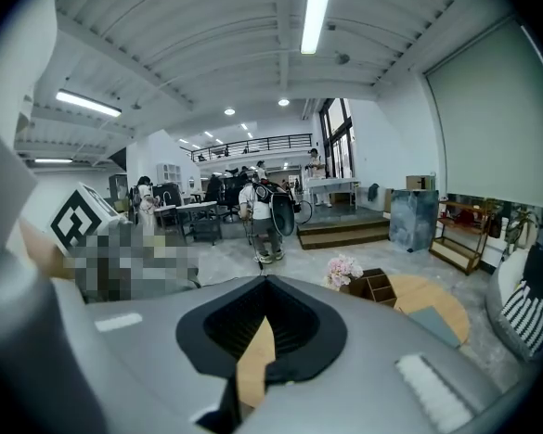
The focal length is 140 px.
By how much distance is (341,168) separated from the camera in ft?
14.63

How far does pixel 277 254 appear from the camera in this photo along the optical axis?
178.7cm

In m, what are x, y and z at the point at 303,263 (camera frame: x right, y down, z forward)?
(0.393, 0.568, 1.645)

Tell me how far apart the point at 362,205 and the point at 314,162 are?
1.62 m

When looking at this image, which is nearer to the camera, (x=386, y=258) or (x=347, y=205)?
(x=386, y=258)

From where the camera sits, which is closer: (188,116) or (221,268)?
(221,268)

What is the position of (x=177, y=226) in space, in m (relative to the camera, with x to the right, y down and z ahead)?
(-2.026, 0.234, 2.696)

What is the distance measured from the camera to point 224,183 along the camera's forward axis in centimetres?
331.6

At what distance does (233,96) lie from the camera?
80.32 inches

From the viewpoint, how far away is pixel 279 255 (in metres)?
1.79

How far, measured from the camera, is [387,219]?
207.9cm

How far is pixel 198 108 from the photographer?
213.9cm

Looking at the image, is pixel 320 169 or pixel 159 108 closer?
pixel 159 108

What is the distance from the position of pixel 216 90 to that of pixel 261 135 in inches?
121.38

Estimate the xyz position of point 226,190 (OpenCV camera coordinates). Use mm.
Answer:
(-1079, -636, 3257)

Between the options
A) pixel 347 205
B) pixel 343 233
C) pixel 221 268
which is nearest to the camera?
pixel 221 268

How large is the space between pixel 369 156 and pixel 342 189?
97.3 centimetres

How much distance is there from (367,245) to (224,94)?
354.1cm

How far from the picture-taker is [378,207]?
7.819ft

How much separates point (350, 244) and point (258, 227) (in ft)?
4.51

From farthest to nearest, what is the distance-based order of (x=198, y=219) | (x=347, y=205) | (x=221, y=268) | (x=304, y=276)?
(x=347, y=205), (x=198, y=219), (x=221, y=268), (x=304, y=276)

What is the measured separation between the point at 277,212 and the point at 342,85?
261.7 cm

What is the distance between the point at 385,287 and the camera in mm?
439
